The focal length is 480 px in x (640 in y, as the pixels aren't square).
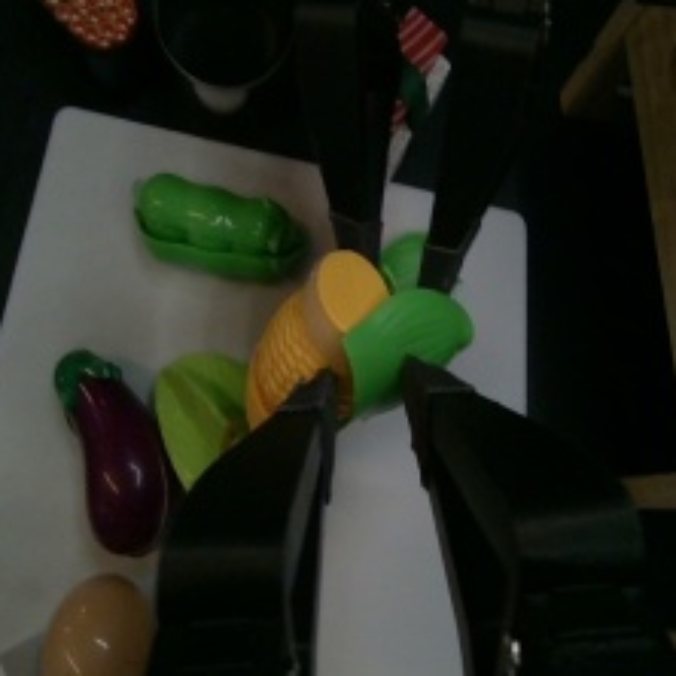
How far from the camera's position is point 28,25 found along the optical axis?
0.269 m

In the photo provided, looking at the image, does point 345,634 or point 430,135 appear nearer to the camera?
point 345,634

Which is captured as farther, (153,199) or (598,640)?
(153,199)

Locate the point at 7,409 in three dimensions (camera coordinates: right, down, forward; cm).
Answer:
(-15.1, 2.4, 22.4)

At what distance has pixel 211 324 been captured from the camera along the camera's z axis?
247mm

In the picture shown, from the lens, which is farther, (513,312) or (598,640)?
(513,312)

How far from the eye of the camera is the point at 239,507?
3.08 inches

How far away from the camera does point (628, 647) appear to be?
6.6 cm

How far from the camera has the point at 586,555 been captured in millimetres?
71

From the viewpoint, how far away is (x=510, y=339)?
0.269 meters

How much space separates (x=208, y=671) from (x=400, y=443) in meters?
0.186

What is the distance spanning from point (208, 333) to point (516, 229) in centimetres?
18.5

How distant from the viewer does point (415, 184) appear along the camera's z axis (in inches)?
11.14

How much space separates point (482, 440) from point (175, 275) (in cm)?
19.8

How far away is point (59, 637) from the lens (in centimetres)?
17.7

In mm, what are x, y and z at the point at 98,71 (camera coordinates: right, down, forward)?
(-128, -107, 255)

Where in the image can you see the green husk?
(415, 330)

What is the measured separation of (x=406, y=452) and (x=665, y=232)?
0.145m
